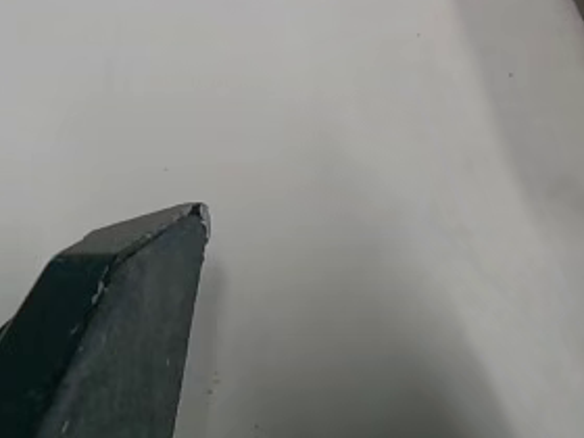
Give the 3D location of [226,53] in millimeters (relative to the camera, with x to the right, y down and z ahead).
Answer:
(-11, -30, 149)

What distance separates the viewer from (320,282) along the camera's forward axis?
0.394 ft

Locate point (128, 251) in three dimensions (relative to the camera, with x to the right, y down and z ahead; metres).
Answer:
(-0.015, 0.003, 0.082)

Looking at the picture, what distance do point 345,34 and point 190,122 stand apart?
0.117 ft

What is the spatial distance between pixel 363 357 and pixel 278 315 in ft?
0.04

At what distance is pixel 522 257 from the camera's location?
0.399 ft

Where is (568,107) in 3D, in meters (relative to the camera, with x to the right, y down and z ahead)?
(0.050, -0.020, 0.144)

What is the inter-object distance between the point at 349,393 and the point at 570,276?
0.124ft

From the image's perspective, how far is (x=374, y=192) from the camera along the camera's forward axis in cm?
13.0

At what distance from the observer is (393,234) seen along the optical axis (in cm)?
12.5

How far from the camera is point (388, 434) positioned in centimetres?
10.7

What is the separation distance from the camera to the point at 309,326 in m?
0.12

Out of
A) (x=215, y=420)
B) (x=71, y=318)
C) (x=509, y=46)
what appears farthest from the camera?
(x=509, y=46)

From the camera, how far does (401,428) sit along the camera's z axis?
0.11 meters

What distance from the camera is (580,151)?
137 mm

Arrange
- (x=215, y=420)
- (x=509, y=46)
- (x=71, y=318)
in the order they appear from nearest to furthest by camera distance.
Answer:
(x=71, y=318) < (x=215, y=420) < (x=509, y=46)

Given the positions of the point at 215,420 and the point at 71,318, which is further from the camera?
the point at 215,420

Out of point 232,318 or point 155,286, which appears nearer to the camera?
point 155,286

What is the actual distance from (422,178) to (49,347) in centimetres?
7.5

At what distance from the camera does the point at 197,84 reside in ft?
0.47

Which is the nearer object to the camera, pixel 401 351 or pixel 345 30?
pixel 401 351

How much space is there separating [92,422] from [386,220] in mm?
65

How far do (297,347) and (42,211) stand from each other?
0.04 meters
